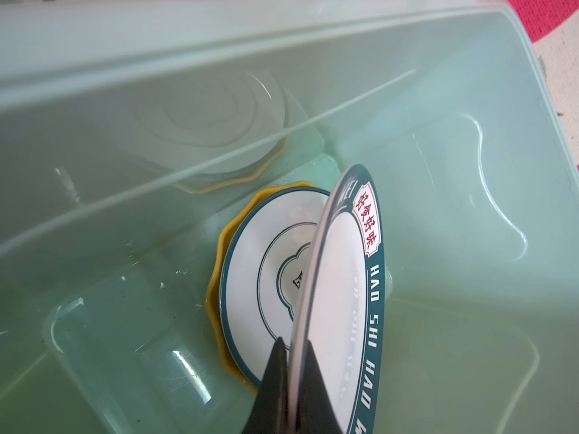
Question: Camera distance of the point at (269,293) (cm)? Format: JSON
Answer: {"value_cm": 21.2}

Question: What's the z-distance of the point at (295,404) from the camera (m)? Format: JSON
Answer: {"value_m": 0.067}

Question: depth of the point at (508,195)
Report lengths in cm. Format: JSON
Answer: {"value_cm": 20.8}

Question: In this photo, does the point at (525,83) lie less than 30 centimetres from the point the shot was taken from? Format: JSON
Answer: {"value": true}

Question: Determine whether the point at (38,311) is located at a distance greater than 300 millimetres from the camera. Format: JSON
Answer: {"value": false}

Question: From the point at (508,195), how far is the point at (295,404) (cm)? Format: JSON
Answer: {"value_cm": 24.3}

